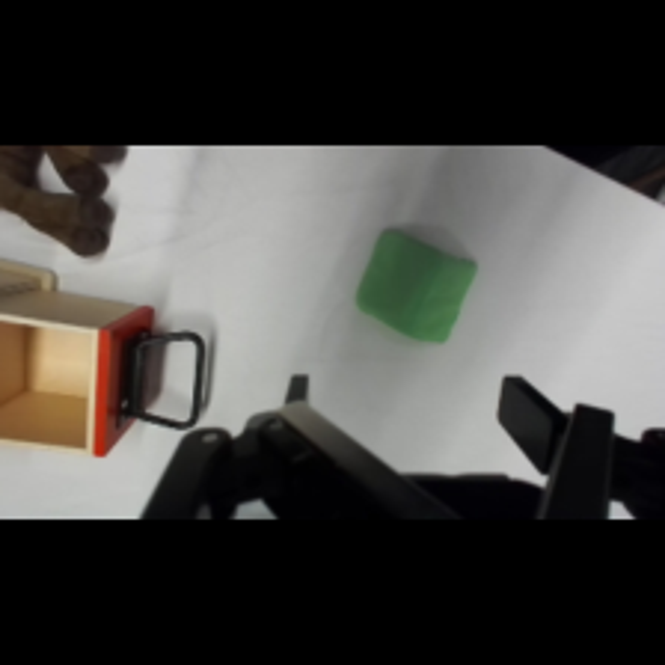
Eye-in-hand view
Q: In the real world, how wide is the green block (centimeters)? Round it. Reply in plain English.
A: The width across the green block works out to 9 cm.
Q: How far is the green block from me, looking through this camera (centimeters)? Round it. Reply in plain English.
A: The distance between the lens and the green block is 31 cm.
